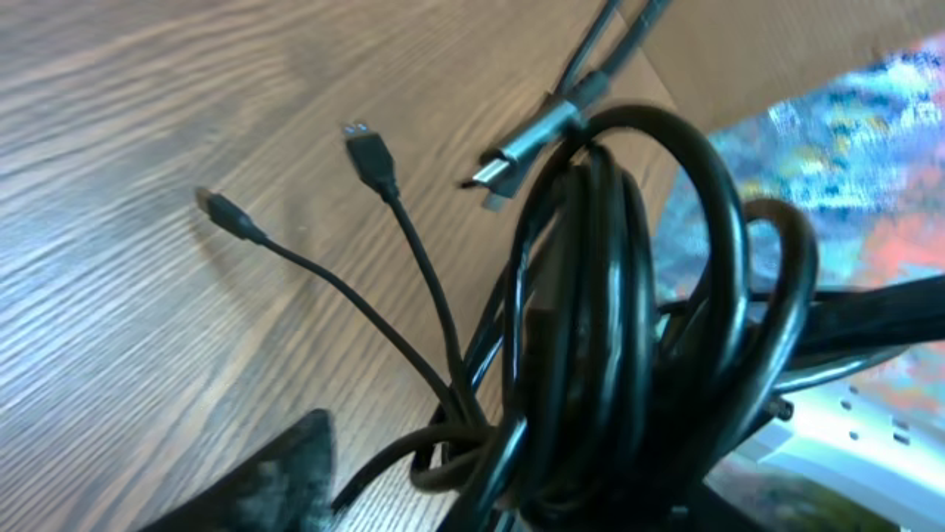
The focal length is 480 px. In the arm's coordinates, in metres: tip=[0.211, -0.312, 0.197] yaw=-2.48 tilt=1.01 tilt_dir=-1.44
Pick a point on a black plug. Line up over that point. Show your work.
Black plug: at (225, 213)
Going straight down, the gripper lands at: (218, 439)
Error right in the image: about -0.020 m
Error up in the image: about 0.121 m
Image right, in the arm's axes = (cos(yaw), sin(yaw)) = (cos(-2.48), sin(-2.48)) = (-0.789, -0.614)
Image up, in the arm's axes = (-sin(yaw), cos(yaw)) = (0.614, -0.789)
Move = error right * image right + error up * image up = -0.020 * (-0.789, -0.614) + 0.121 * (0.614, -0.789) = (0.090, -0.083) m
New position = tip + move = (0.211, -0.312) + (0.090, -0.083) = (0.301, -0.395) m
Distance to move = sqrt(0.090^2 + (-0.083)^2) = 0.122 m
Lined up to begin with (within 0.02 m)? 0.122 >= 0.02, so no
